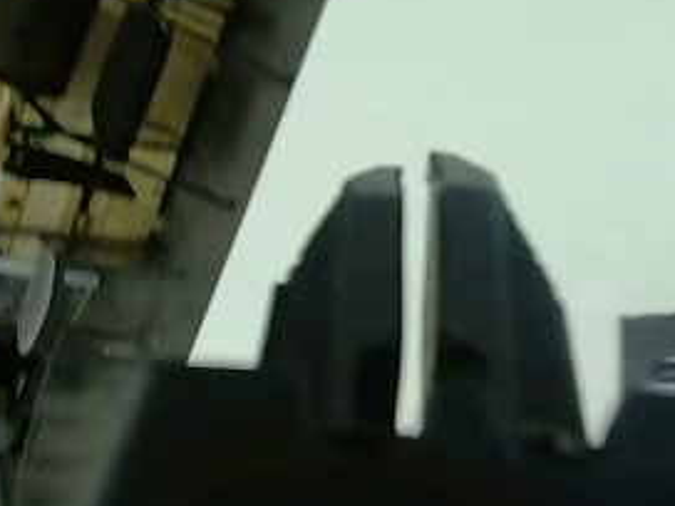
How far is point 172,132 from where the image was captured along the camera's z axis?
3.179m

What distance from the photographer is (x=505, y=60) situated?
0.405m

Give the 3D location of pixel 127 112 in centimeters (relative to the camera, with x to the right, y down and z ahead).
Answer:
(-72.3, -48.8, 262.0)

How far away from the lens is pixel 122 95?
8.781ft

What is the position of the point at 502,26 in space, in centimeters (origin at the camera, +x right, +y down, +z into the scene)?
(9.5, -13.1, 41.3)

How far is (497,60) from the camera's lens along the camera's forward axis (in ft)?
1.344

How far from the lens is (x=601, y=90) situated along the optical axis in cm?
34.6

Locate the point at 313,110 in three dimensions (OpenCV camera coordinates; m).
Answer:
(-0.018, -0.111, 0.574)

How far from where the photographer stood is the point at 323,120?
0.556 m

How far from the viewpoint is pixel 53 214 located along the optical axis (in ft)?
10.471

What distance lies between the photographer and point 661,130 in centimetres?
31.4

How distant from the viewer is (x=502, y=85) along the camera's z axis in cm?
40.4
